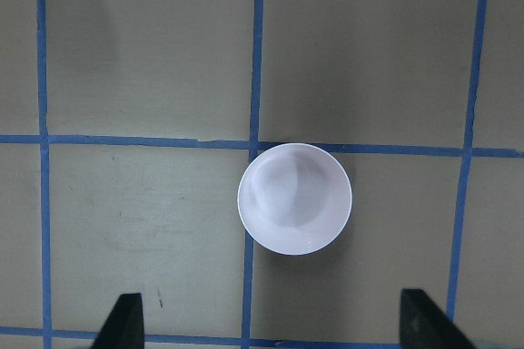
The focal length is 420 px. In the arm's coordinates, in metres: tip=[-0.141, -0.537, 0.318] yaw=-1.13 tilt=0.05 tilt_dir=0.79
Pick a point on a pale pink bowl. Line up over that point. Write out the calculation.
Pale pink bowl: at (293, 198)
Spot straight below the gripper: (254, 181)
Offset right in the picture ≈ 0.045 m
Offset up in the picture ≈ -0.021 m
Picture right, in the arm's axes = (cos(yaw), sin(yaw)) = (cos(-1.13), sin(-1.13)) = (0.427, -0.904)
Picture up, in the arm's axes = (-sin(yaw), cos(yaw)) = (0.904, 0.427)
Move = offset right × picture right + offset up × picture up = 0.045 × (0.427, -0.904) + (-0.021) × (0.904, 0.427) = (0.000, -0.050) m
Target = tip + move = (-0.141, -0.537) + (0.000, -0.050) = (-0.141, -0.587) m
Distance to move = √(0.000² + (-0.050)²) = 0.050 m
Lined up to begin with (within 0.02 m)? 0.050 ≥ 0.02, so no
